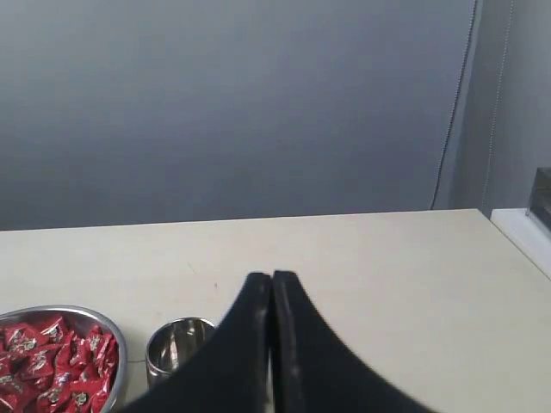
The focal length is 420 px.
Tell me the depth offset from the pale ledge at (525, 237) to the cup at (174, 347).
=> -22.1 centimeters
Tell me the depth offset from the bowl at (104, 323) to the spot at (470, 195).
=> 58.8 centimeters
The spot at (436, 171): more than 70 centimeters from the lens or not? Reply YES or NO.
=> YES
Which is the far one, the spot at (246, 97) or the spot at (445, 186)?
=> the spot at (445, 186)
